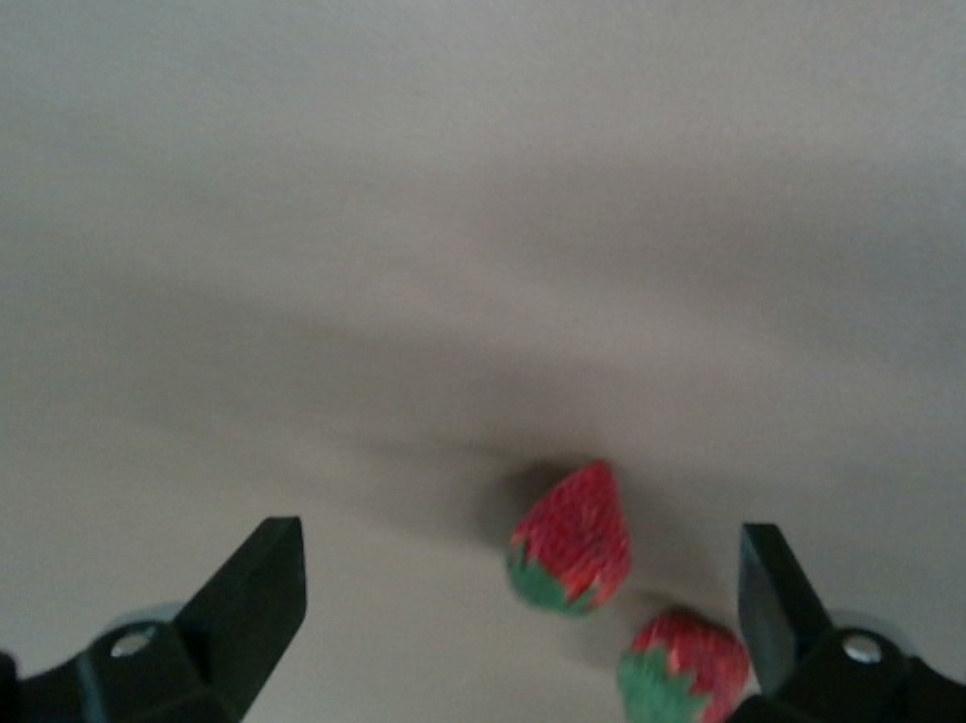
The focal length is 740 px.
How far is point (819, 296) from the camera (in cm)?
18.4
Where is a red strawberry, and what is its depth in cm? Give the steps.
Pixel: (569, 552)
Edge pixels: (525, 598), (619, 504)
Size in pixels = √((619 − 525)² + (598 − 504)²) = 133 px
Real size ≈ 3.3 cm
Depth = focal length × real size ÷ size in pixels = 740 × 3.3 ÷ 133 = 18.4 cm
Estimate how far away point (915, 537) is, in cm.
20.2
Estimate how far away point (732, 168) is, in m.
0.177
